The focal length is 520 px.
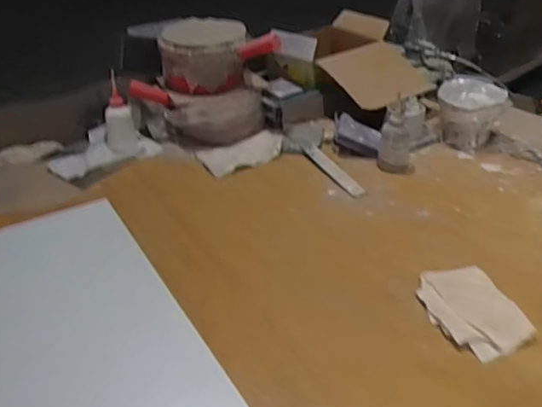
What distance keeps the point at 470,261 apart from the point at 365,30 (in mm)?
859

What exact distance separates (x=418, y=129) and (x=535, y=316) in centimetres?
53.3

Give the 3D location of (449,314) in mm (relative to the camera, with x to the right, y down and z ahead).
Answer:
(250, 155, 722)

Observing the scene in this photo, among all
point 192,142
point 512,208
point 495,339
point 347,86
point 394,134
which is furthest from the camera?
point 347,86

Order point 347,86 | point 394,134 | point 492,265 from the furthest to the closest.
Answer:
point 347,86, point 394,134, point 492,265

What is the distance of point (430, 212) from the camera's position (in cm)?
93.3

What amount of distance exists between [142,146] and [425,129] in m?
0.659

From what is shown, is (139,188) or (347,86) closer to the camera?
(139,188)

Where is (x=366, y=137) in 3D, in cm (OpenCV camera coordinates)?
(20.8, -14.2, 111.8)

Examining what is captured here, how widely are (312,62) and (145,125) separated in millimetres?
440

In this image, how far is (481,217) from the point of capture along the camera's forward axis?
911mm

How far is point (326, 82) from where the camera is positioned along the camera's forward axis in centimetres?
125.9

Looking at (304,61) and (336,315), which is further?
(304,61)

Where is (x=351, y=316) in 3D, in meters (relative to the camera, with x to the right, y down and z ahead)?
(0.113, 0.158, 0.724)

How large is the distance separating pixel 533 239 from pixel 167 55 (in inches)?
34.62

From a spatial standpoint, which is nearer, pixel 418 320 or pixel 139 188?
pixel 418 320

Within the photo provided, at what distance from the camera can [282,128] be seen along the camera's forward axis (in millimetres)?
1264

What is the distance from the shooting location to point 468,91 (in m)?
1.122

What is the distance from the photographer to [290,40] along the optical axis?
1264 millimetres

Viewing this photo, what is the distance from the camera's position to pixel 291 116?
1293mm

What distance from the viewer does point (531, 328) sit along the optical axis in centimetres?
69.5

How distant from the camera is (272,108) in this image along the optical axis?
1.243 m
